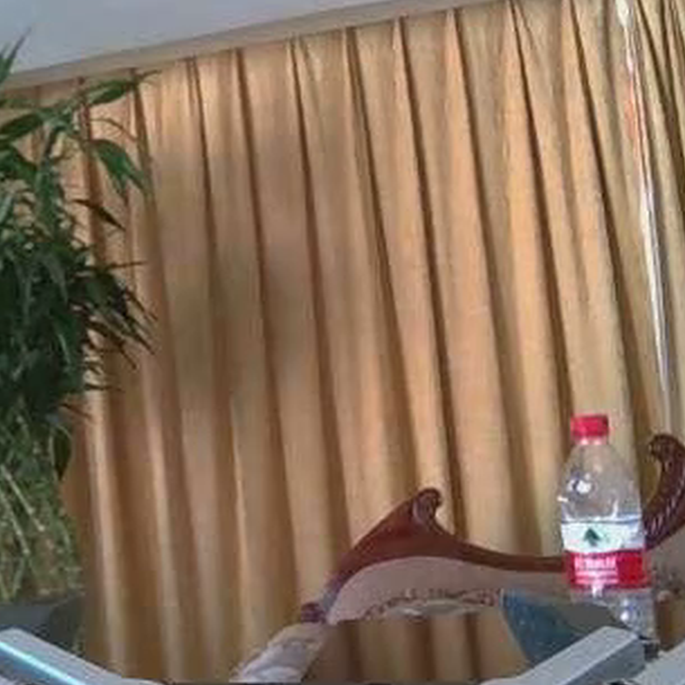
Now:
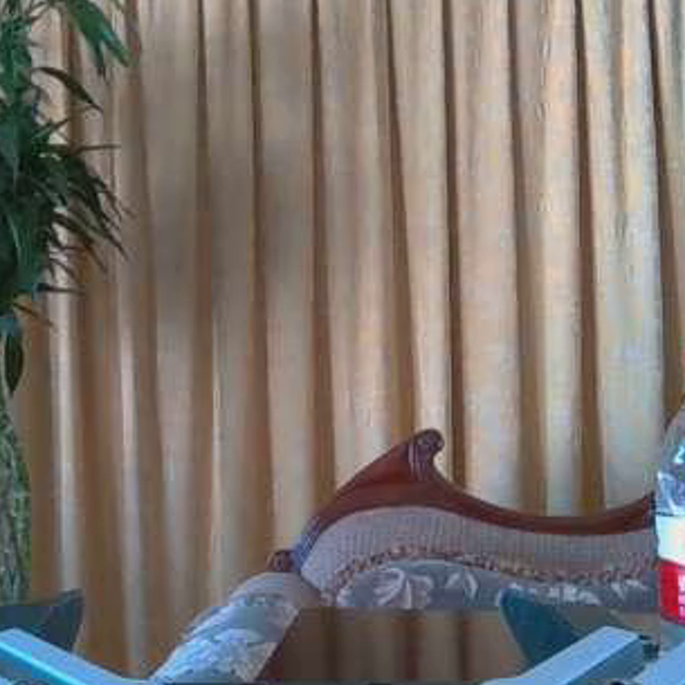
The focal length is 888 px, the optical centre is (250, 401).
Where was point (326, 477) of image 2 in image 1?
[342, 538]
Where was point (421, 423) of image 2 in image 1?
[422, 483]
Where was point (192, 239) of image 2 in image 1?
[207, 334]
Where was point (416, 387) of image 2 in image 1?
[416, 452]
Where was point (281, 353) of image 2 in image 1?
[294, 430]
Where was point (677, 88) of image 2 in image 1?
[620, 179]
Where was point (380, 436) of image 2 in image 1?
[387, 498]
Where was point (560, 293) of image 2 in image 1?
[536, 360]
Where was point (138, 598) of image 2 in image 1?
[178, 661]
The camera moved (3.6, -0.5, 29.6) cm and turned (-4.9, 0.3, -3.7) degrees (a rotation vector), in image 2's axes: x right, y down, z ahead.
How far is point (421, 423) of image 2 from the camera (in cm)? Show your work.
In image 1: (422, 483)
Lens distortion: small
Corrected for the turn = (422, 483) rotated by (4.9, -0.3, 3.7) degrees = (413, 418)
Disparity in x = 413 - 421 = -8 px, too small to triangulate
Depth: about 238.1 cm
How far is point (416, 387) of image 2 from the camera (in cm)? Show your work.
In image 1: (416, 452)
Lens distortion: small
Corrected for the turn = (416, 452) rotated by (4.9, -0.3, 3.7) degrees = (410, 386)
Disparity in x = 410 - 416 = -6 px, too small to triangulate
Depth: about 240.9 cm
